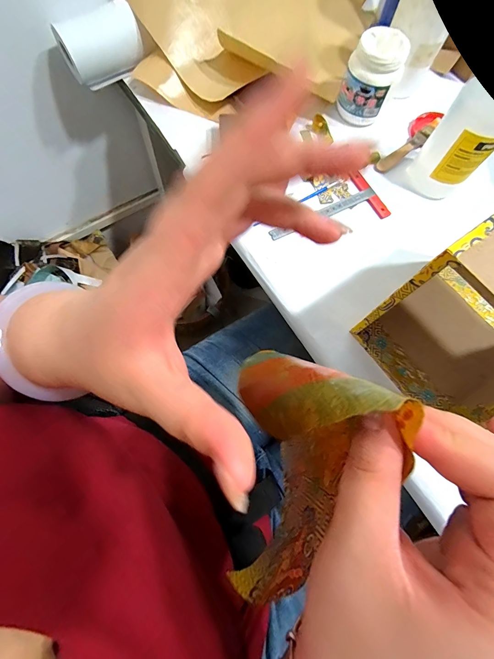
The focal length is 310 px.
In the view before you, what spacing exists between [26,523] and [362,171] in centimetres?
52.1

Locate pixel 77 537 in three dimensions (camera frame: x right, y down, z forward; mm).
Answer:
(-95, 116, 172)

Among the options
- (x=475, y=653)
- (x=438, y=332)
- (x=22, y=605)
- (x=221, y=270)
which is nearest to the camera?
(x=475, y=653)

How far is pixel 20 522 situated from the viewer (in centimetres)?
15.9

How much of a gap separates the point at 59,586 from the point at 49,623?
1.4 cm

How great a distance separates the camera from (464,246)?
0.21 metres

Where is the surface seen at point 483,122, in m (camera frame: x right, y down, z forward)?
(0.271, -0.238, 0.353)

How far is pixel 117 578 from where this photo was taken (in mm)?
170

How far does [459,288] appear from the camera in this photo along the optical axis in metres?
0.40

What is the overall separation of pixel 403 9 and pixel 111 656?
0.72m

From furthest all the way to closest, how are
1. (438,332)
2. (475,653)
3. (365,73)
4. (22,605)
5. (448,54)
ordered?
(448,54) > (365,73) > (438,332) > (22,605) > (475,653)

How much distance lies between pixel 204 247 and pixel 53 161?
2.330ft

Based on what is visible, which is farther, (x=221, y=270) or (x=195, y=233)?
(x=221, y=270)

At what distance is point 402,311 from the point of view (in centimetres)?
38.4

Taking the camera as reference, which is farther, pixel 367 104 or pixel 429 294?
pixel 367 104

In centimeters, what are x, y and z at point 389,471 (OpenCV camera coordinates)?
(5.4, 5.4, 11.8)

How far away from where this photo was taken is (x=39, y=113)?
53.3cm

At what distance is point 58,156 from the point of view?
62.8cm

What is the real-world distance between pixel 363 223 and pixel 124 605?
46.2 centimetres

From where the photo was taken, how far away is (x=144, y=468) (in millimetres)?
260

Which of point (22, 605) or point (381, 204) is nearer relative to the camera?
point (22, 605)

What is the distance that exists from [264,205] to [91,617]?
217mm

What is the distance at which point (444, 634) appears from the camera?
96 millimetres
